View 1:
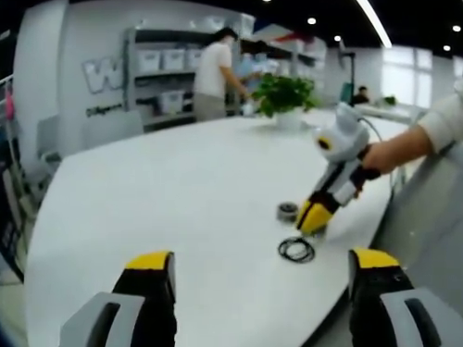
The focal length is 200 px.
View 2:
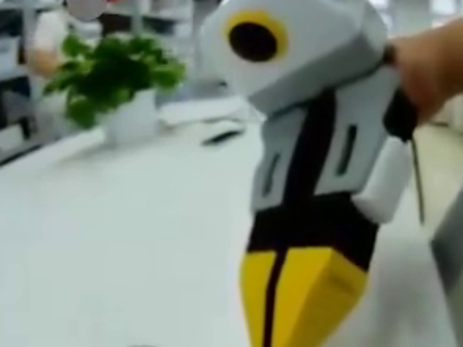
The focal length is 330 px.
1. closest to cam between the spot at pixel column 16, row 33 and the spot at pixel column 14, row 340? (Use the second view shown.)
the spot at pixel column 14, row 340
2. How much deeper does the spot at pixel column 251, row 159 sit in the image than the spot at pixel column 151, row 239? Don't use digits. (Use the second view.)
twenty-two centimetres
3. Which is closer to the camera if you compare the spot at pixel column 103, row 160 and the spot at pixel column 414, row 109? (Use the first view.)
the spot at pixel column 103, row 160
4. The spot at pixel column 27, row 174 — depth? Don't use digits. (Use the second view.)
seventy-three centimetres
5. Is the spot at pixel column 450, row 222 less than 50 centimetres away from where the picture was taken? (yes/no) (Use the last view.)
yes
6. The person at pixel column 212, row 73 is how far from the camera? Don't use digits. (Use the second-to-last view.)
one hundred seventy-one centimetres
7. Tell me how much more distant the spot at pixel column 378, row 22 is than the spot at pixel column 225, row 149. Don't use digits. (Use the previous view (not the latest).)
one hundred thirty centimetres
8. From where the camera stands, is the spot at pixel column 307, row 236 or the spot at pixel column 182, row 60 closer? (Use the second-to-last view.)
the spot at pixel column 307, row 236
